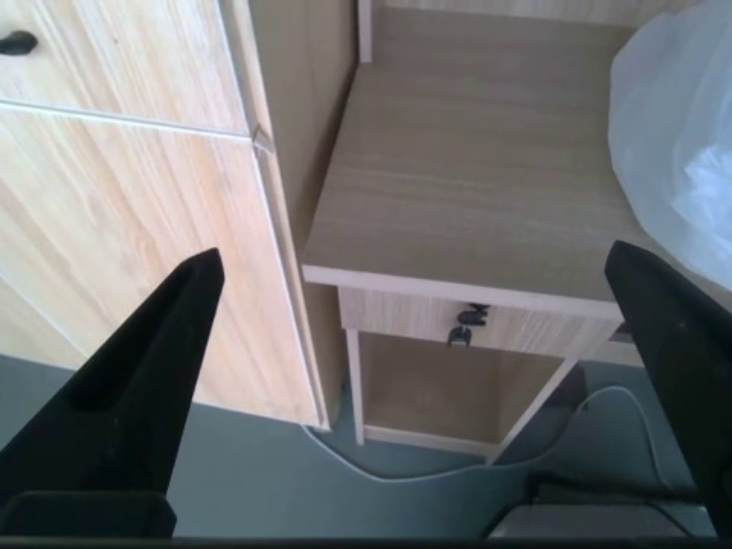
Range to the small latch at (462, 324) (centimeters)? 50.7
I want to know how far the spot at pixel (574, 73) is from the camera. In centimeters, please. 65.0
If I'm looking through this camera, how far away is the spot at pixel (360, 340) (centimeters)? 67.7
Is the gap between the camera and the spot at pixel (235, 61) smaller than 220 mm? Nope
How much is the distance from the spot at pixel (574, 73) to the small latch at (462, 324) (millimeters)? 378
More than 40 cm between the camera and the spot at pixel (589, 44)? Yep
